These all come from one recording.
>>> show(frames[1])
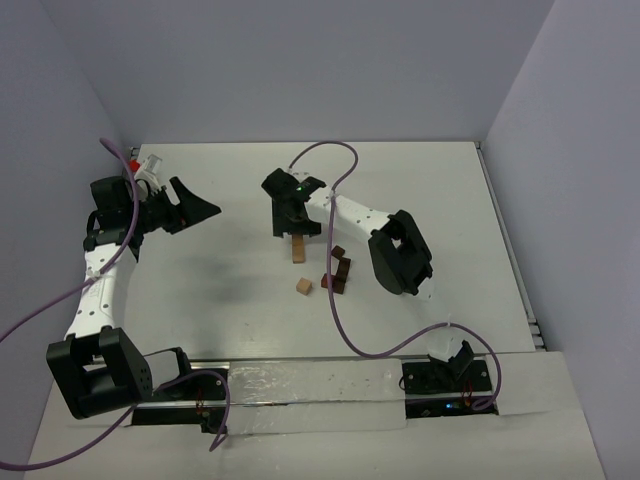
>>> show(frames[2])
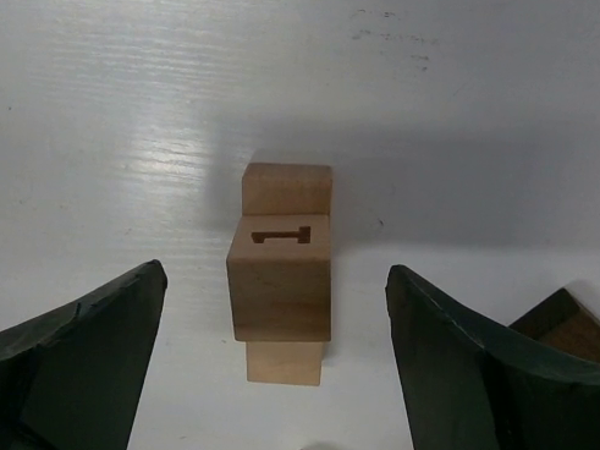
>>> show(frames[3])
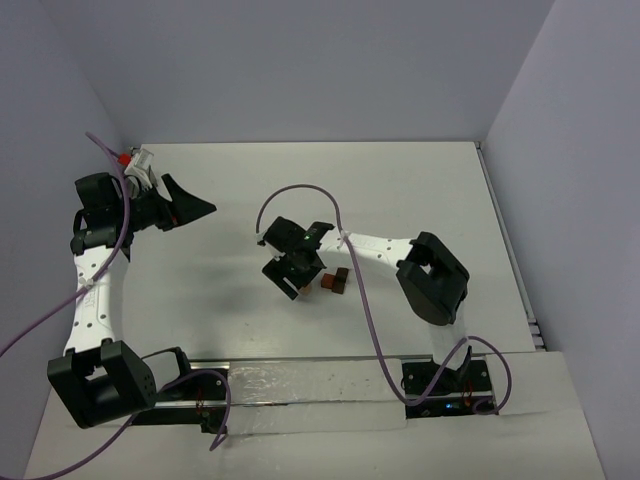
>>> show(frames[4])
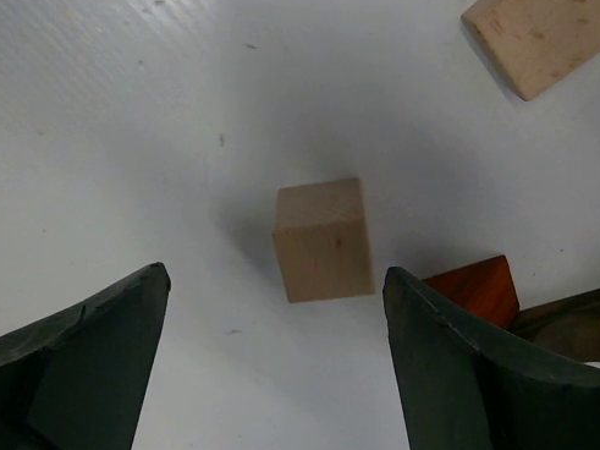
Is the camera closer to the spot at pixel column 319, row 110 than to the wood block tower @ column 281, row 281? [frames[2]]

no

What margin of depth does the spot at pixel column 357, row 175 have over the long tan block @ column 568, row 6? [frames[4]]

approx. 4.4 centimeters

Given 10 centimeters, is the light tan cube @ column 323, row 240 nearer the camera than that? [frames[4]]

no

